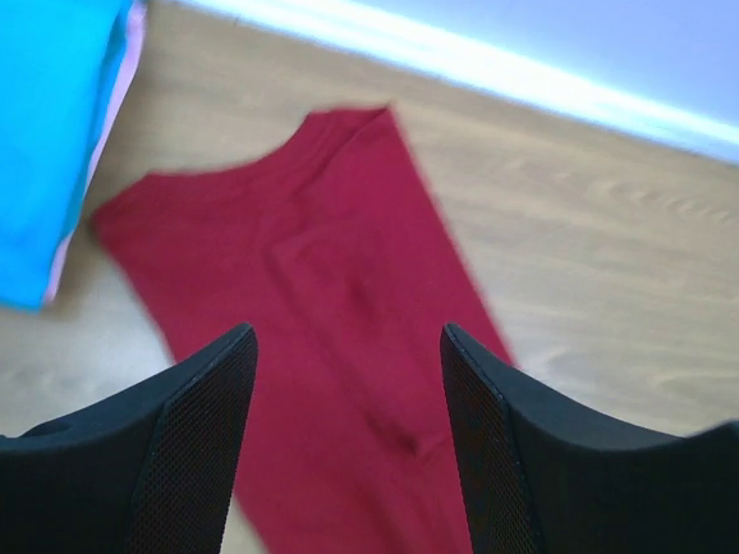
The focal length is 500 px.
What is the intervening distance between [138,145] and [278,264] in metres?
0.14

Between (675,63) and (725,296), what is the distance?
0.709ft

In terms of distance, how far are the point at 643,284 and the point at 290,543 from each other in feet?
1.19

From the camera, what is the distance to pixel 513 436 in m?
0.08

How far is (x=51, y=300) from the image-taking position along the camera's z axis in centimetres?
33.8

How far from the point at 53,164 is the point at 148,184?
0.259ft

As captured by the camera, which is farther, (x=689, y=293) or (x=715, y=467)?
(x=689, y=293)

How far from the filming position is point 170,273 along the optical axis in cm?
35.9

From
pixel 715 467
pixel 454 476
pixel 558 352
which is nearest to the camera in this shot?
pixel 715 467

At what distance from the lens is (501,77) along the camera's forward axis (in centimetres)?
45.6

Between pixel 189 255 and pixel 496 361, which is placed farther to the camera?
pixel 189 255

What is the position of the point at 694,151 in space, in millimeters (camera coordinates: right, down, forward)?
(323, -124, 493)

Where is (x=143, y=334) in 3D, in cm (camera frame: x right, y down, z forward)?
(-15.8, 4.0, 34.7)

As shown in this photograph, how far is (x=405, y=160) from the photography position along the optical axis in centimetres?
42.0

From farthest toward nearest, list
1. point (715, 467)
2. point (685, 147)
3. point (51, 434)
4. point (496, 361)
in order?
1. point (685, 147)
2. point (496, 361)
3. point (51, 434)
4. point (715, 467)

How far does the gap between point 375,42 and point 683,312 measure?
366 mm

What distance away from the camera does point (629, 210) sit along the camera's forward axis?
1.511ft

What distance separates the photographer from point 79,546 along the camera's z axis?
0.06 meters

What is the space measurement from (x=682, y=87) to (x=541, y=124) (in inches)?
5.34

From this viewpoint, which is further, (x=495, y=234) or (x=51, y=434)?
(x=495, y=234)

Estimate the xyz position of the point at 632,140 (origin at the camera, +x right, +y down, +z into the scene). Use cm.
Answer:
(25.3, -13.2, 47.9)

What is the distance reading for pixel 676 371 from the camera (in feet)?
1.42

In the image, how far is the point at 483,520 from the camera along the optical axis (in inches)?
3.76
